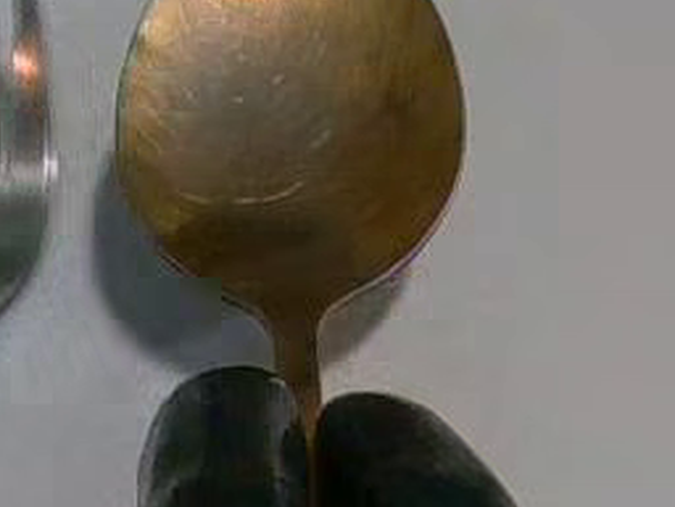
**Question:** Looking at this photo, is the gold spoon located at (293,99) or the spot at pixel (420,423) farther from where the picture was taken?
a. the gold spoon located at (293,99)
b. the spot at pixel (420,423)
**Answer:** a. the gold spoon located at (293,99)

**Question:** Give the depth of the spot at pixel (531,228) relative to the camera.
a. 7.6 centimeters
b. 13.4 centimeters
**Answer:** b. 13.4 centimeters

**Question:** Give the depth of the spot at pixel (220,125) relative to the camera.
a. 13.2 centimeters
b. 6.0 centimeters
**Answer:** a. 13.2 centimeters

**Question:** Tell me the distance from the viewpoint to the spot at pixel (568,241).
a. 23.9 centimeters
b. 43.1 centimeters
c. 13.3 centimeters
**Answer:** c. 13.3 centimeters

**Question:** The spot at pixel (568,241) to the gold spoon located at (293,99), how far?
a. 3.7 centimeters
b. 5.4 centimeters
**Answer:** a. 3.7 centimeters

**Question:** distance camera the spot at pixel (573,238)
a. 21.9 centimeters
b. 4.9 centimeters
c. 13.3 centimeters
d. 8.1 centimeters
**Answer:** c. 13.3 centimeters

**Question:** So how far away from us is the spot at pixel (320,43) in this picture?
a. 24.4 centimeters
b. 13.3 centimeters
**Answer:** b. 13.3 centimeters

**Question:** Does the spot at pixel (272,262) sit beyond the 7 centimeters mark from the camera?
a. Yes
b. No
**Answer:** a. Yes

